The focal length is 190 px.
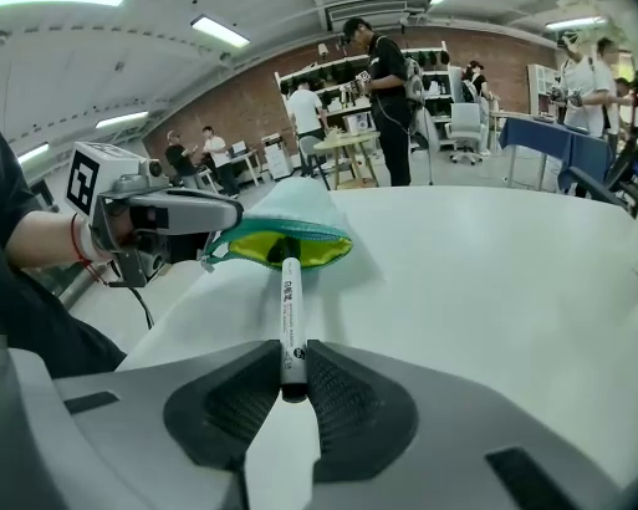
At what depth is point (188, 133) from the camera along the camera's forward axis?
3.530 metres

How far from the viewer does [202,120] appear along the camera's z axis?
335.6 centimetres

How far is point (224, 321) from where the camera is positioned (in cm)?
18.7

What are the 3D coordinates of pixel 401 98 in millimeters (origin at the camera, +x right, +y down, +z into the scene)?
(616, -1094, 1071)

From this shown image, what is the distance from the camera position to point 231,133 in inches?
140.94

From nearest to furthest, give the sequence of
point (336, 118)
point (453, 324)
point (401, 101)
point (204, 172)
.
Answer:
point (453, 324) → point (401, 101) → point (336, 118) → point (204, 172)

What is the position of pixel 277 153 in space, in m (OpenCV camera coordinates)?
(-0.796, -2.064, 3.467)

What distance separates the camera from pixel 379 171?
2.680 meters

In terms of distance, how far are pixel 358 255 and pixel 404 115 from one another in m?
1.492

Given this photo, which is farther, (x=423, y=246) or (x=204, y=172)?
(x=204, y=172)

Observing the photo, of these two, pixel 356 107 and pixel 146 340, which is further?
pixel 356 107

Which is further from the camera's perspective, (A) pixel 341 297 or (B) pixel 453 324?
(A) pixel 341 297

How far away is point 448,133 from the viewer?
2282mm

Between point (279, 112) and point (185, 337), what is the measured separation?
14.526 feet

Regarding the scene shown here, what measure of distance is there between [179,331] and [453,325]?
0.924ft

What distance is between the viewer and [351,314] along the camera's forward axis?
16.6 centimetres

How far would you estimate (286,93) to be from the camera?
8.641 ft

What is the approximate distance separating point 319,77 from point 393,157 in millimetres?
2480

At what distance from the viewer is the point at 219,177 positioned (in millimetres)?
3305

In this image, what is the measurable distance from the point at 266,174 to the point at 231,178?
2.663 ft

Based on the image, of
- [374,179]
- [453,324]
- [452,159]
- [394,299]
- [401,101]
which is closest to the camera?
[453,324]

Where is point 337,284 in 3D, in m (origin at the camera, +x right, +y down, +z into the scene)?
(0.020, 0.031, 0.198)

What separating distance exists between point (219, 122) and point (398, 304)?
16.596 feet
